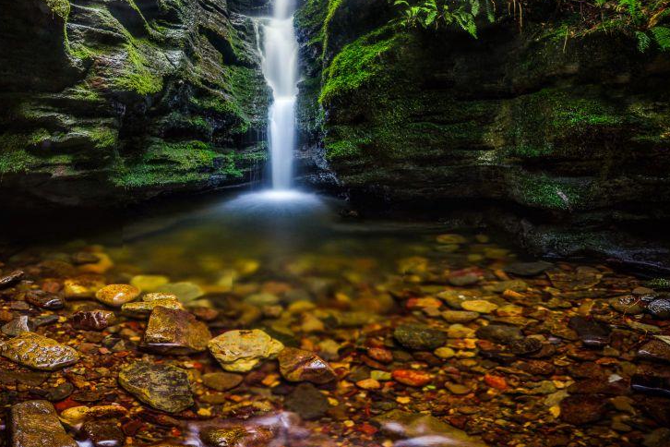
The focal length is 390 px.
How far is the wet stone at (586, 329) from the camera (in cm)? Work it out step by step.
Edge pixels: (567, 323), (609, 340)
True span ≈ 33.8 cm
Span in pixels = √((609 − 567)² + (340 − 323)²) = 45 px
Distance from the camera = focal length × true span ÷ span in pixels = 390 × 33.8 ÷ 45 = 292.9 cm
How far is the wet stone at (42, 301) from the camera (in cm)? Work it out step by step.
Edge pixels: (24, 295), (64, 304)
True span ≈ 35.4 cm
Span in pixels = √((64 − 24)² + (304 − 295)²) = 41 px
Distance from the camera = focal length × true span ÷ span in pixels = 390 × 35.4 ÷ 41 = 336.7 cm
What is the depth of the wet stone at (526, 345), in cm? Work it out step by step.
Edge pixels: (506, 344), (543, 348)
True span ≈ 27.2 cm
Span in pixels = √((543 − 506)² + (348 − 344)²) = 37 px
Distance from the camera = focal length × true span ÷ span in pixels = 390 × 27.2 ÷ 37 = 286.7 cm
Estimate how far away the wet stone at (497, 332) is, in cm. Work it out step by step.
Edge pixels: (477, 329), (522, 337)
True span ≈ 35.5 cm
Span in pixels = √((522 − 477)² + (337 − 329)²) = 46 px
Distance from the camera = focal length × true span ÷ span in pixels = 390 × 35.5 ÷ 46 = 301.0 cm
